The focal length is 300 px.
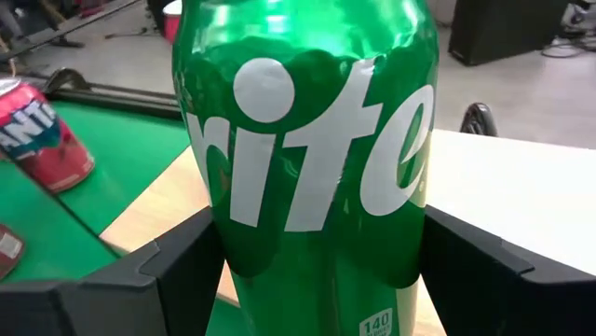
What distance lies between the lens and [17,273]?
0.921 feet

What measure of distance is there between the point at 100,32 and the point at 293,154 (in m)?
4.636

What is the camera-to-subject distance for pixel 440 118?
5.404ft

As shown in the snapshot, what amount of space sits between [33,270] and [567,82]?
7.777 ft

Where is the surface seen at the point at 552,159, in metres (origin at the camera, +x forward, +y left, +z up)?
(0.223, -0.191, 0.004)

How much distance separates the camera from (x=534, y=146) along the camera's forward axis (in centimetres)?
23.5

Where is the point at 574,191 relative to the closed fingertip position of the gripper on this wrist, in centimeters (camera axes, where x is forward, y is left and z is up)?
(9.2, -17.6, 0.0)

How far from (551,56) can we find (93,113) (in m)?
2.533

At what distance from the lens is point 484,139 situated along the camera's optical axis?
24.9 centimetres

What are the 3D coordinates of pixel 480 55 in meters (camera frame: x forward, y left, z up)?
(1.966, -1.211, 0.719)

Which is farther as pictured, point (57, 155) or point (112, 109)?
point (112, 109)

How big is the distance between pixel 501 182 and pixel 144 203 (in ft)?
0.923

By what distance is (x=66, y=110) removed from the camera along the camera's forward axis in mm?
520

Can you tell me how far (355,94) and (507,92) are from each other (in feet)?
6.905

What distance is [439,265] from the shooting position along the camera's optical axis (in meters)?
0.086

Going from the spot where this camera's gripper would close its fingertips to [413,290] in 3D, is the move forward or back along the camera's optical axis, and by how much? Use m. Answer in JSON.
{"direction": "back", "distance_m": 0.021}

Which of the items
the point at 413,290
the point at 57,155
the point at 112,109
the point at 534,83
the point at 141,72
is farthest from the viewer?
the point at 141,72

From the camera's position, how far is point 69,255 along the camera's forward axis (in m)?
0.288

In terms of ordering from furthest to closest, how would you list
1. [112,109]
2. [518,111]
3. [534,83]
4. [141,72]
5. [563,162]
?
[141,72] → [534,83] → [518,111] → [112,109] → [563,162]

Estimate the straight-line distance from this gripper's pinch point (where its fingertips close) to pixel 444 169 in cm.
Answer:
16.3

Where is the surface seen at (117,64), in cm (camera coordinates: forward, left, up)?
(293.0, 175.4, 97.9)

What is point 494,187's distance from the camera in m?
0.214

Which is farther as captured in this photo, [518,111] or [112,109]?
[518,111]

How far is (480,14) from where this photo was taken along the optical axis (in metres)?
1.776

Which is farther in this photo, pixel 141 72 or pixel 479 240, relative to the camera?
pixel 141 72

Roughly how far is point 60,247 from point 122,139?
0.172 metres

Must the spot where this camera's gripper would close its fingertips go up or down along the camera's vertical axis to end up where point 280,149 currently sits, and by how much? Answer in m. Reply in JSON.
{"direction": "up", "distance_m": 0.021}
